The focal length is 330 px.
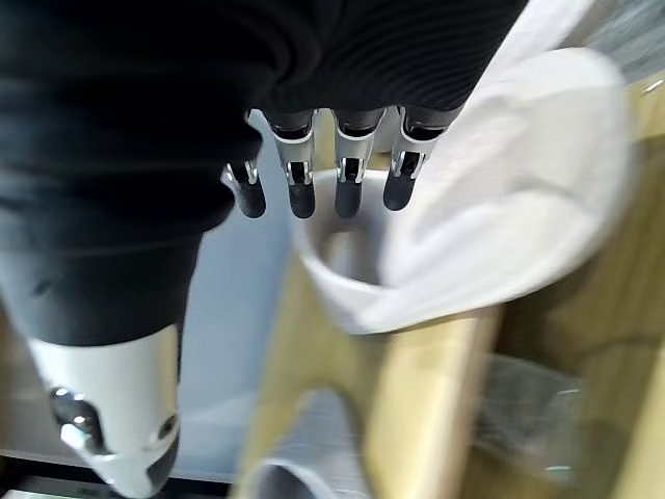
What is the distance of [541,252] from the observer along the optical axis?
0.568 ft

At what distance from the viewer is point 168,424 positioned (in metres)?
0.079

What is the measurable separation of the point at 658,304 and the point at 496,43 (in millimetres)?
310

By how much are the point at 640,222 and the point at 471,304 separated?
20.9cm

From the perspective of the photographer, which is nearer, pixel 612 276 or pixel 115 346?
pixel 115 346

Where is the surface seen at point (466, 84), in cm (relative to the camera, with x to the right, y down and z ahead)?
(3.5, -4.2, 7.7)

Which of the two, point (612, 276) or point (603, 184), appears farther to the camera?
point (612, 276)

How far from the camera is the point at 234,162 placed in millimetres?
60

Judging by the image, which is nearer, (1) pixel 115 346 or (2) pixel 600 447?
(1) pixel 115 346

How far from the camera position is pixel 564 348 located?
1.022 feet

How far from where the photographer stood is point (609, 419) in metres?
0.272

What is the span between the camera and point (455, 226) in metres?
0.210

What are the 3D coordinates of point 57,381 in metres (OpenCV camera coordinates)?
(-0.050, 0.022, 0.064)

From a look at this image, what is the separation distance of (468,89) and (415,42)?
26 mm

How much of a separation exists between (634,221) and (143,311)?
376 millimetres

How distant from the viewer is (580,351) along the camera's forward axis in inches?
11.79

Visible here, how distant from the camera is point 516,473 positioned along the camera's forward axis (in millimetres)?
329

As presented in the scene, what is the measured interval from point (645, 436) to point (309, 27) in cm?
36.4

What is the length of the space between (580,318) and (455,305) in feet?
0.638

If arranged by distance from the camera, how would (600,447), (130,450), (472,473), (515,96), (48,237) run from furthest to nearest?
(472,473) > (600,447) > (515,96) > (130,450) > (48,237)

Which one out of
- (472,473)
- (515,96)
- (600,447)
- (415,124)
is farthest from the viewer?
(472,473)

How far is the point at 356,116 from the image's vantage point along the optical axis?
11.7 cm

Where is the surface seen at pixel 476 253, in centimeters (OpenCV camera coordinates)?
(9.5, -0.7, 19.6)
